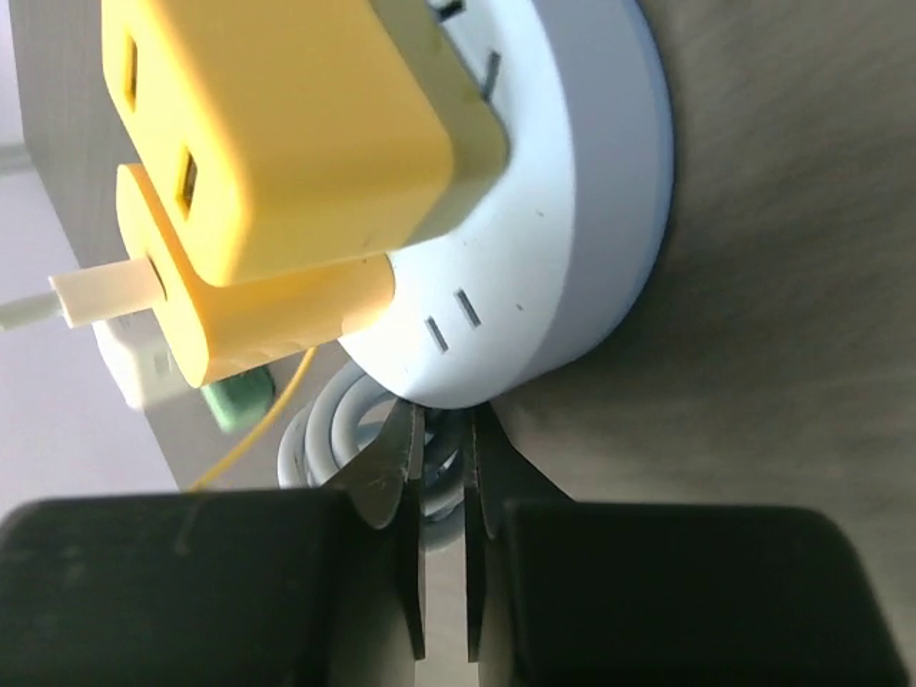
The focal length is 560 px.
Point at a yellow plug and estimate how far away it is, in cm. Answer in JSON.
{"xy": [309, 135], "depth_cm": 7.1}
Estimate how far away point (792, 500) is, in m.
0.106
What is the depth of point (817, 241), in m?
0.088
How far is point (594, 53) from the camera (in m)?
0.082
